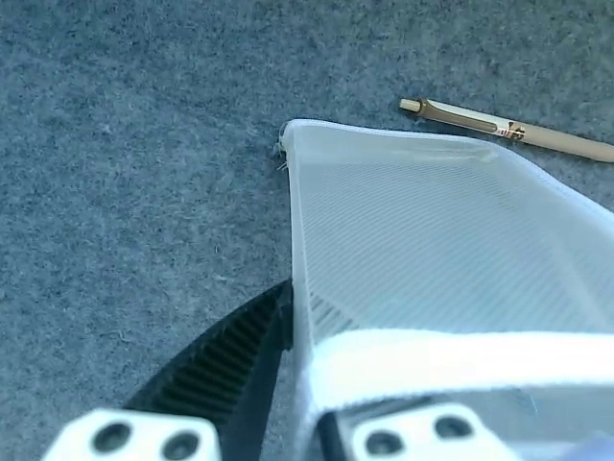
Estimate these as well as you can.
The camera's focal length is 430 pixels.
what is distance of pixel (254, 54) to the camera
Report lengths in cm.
28.7 cm
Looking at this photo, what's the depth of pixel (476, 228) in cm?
22.7 cm
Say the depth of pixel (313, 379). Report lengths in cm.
9.3 cm
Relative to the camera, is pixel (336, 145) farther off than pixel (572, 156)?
No
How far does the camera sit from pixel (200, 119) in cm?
28.7 cm
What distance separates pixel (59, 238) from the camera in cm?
27.7 cm
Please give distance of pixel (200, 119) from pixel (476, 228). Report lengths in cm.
18.5 cm
